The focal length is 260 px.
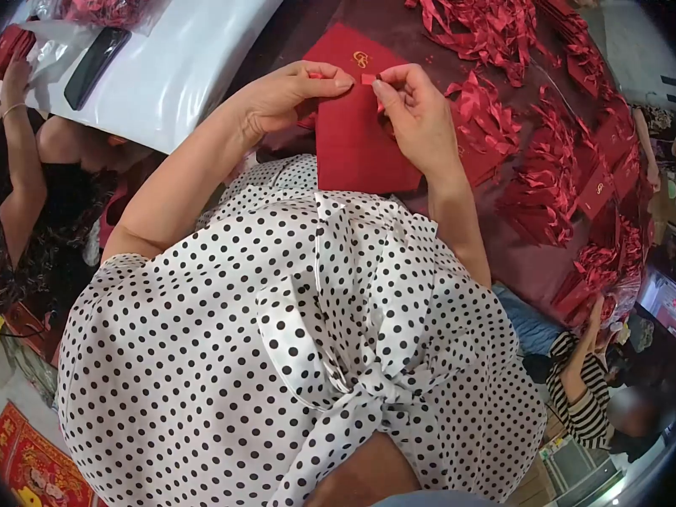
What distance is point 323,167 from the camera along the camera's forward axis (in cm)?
27.3

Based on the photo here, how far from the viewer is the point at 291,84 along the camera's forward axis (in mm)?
196

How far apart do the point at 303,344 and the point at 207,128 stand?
219mm

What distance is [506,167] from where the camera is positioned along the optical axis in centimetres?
43.6

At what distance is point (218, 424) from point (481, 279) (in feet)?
1.002

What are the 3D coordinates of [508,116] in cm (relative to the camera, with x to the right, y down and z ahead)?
(32.5, -25.7, 36.1)

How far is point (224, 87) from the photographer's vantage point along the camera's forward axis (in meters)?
0.283

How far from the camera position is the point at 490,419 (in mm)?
150

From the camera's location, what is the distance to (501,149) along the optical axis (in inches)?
13.79

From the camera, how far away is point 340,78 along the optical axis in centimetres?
21.5

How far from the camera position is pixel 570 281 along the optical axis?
1.938 feet

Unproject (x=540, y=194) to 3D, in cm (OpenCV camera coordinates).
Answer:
(37.7, -10.8, 36.4)

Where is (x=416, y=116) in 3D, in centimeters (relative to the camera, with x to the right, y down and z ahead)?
(7.4, -12.8, 21.0)

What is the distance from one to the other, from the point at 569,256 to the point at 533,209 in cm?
38.4

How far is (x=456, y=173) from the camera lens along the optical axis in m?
0.217
